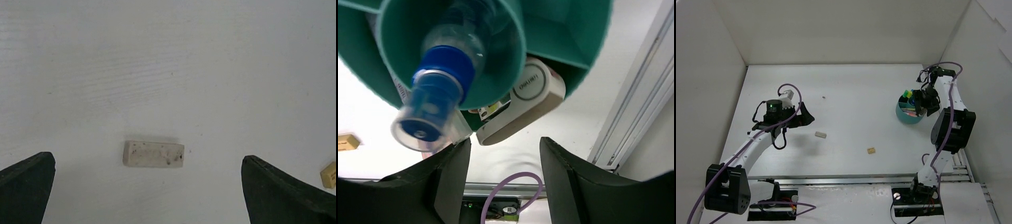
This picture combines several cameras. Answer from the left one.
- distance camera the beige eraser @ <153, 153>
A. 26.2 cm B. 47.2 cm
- A
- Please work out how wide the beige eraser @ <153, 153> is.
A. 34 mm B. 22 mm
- B
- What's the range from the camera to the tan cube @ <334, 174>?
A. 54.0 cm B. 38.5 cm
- B
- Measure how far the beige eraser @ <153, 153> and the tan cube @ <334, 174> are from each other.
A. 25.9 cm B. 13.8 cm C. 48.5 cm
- A
